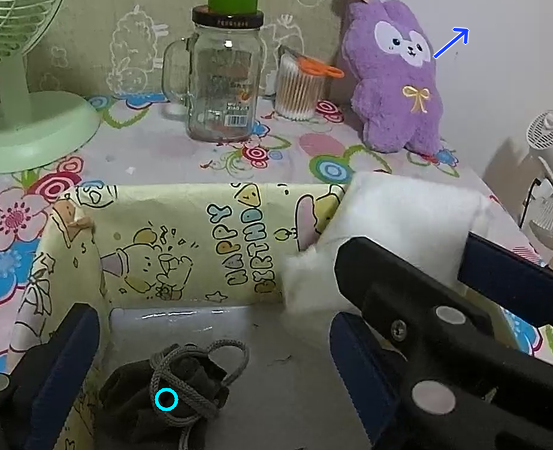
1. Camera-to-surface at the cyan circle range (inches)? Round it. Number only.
6
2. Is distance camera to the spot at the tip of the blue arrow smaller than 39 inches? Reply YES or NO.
YES
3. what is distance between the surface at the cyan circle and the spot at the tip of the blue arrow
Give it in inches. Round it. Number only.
26
